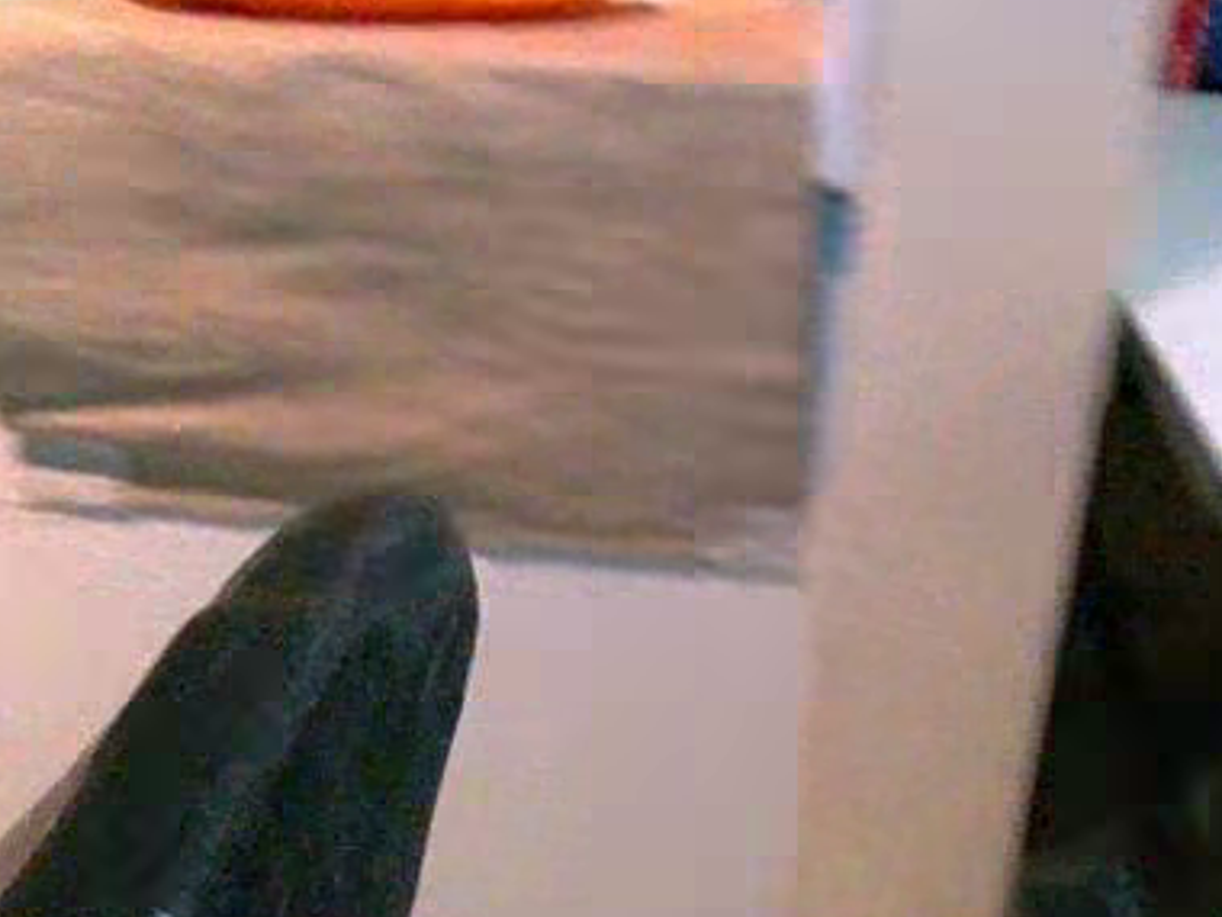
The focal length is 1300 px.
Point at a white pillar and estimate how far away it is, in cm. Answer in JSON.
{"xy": [975, 413], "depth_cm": 46.2}
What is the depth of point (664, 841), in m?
0.571
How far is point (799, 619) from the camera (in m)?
0.515
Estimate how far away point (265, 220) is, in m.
0.450
